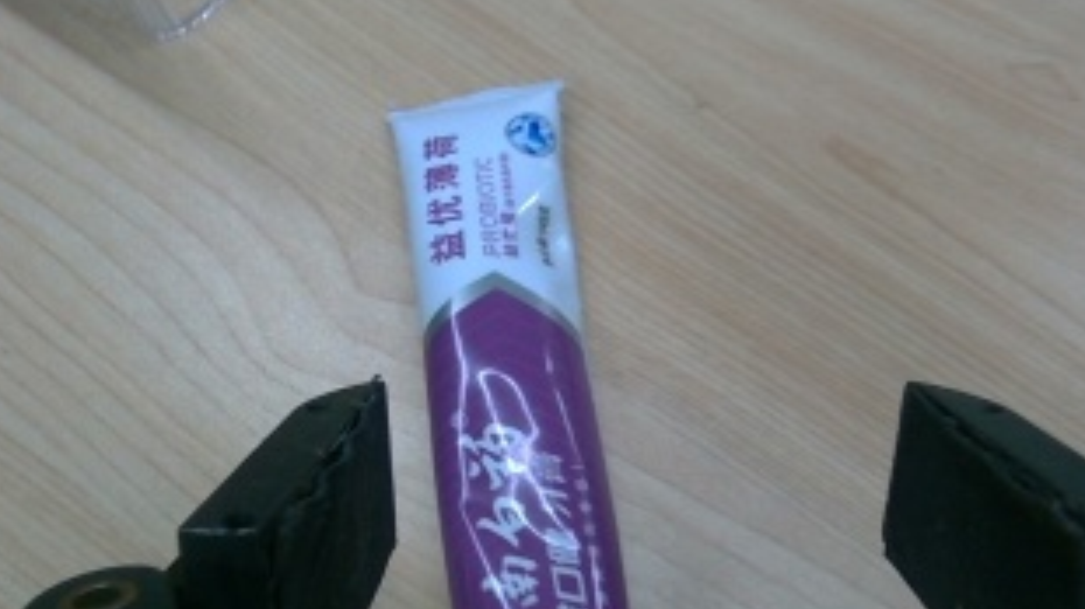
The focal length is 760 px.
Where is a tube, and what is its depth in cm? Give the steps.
Pixel: (523, 488)
Edges: (435, 461), (599, 440)
Size in pixels = √((599 − 435)² + (461 − 440)²) = 165 px
Physical size ≈ 3.3 cm
Distance = focal length × physical size ÷ size in pixels = 760 × 3.3 ÷ 165 = 15.2 cm
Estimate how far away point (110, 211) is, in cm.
18.8
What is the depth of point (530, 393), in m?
0.16
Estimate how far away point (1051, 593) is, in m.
0.07
